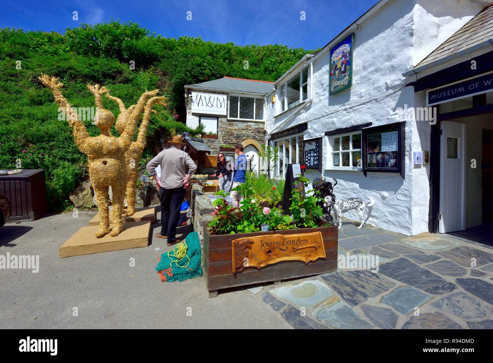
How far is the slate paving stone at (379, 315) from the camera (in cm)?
247.3
